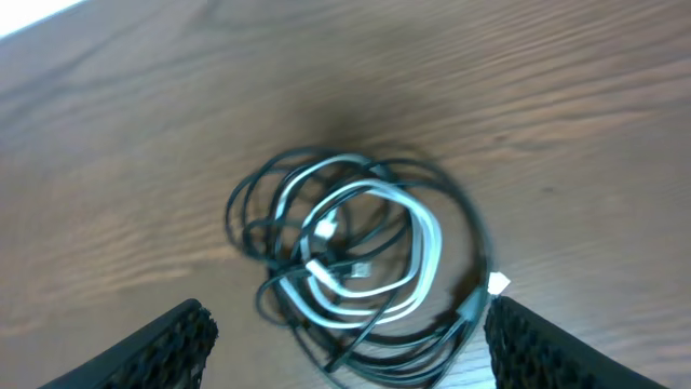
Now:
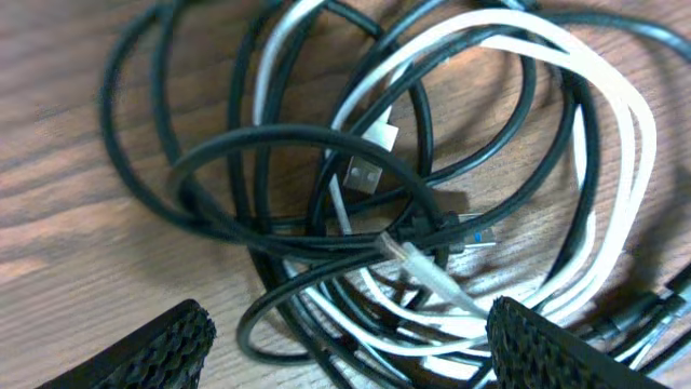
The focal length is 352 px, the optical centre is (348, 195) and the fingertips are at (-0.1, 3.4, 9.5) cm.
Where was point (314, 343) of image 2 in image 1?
[287, 315]
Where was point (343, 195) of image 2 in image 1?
[310, 250]
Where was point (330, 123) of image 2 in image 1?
[305, 219]
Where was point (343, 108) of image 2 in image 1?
[311, 214]
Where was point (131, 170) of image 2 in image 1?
[231, 234]
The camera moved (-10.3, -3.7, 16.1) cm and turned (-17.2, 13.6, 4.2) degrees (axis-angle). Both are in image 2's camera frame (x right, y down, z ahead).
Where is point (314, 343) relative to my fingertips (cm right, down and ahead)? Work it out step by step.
Same point in image 1: (287, 315)
Lens distortion: small
Corrected for the turn = (287, 315) rotated by (17.2, -13.6, -4.2) degrees = (207, 216)
Disparity in y = 216 − 343 = -127 px
Pixels from centre = 216 − 195 = 21 px
Depth = (focal length × move down − pixels from centre × move ahead) ÷ disparity = (352 × (-3.7) − 21 × 16.1) ÷ (-127) = (-1302.4 − 338.1) ÷ (-127) = -1640.5 ÷ (-127) = 12.9 cm
Right of the camera = (x − centre x) × depth ÷ focal length = (314 − 348) × 12.9 ÷ 352 = -1.2 cm
Down from the camera = (y − centre y) × depth ÷ focal length = (343 − 195) × 12.9 ÷ 352 = 5.4 cm
Offset = (right, down, depth) − fingertips = (-1.2, 5.4, 12.9) − (-0.1, 3.4, 9.5) = (-1.1, 2.0, 3.4) cm
Between the fingers? no
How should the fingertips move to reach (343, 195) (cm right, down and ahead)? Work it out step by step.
Same point in image 1: (310, 250)
Lens distortion: small
Corrected for the turn = (310, 250) rotated by (17.2, -13.6, -4.2) degrees = (222, 149)
Disparity in x = 222 − 343 = -121 px
Pixels from centre = 222 − 348 = -126 px
Depth = (focal length × move right − pixels from centre × move ahead) ÷ disparity = (352 × (-10.3) − (-126) × 16.1) ÷ (-121) = (-3625.6 − (-2028.6)) ÷ (-121) = -1597 ÷ (-121) = 13.2 cm
Right of the camera = (x − centre x) × depth ÷ focal length = (343 − 348) × 13.2 ÷ 352 = -0.2 cm
Down from the camera = (y − centre y) × depth ÷ focal length = (195 − 195) × 13.2 ÷ 352 = 0.0 cm
Offset = (right, down, depth) − fingertips = (-0.2, 0.0, 13.2) − (-0.1, 3.4, 9.5) = (-0.1, -3.4, 3.7) cm
Between the fingers? no
